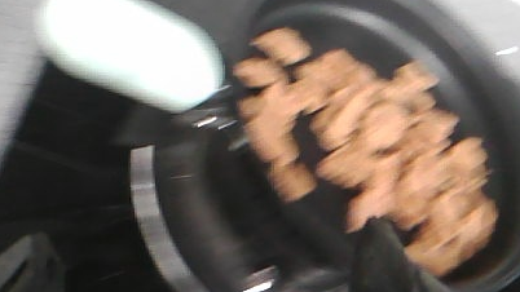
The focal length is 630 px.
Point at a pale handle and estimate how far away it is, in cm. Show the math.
Pixel: (109, 36)
Endpoints: (42, 4), (215, 90)
Apparent size = sqrt((215 - 42)^2 + (90 - 4)^2) = 193 px
Real size: about 6.1 cm
Distance from the camera = focal length * real size / apparent size = 630 * 6.1 / 193 = 19.9 cm
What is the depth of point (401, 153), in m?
0.284
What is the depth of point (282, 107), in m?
0.277
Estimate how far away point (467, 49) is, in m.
0.330
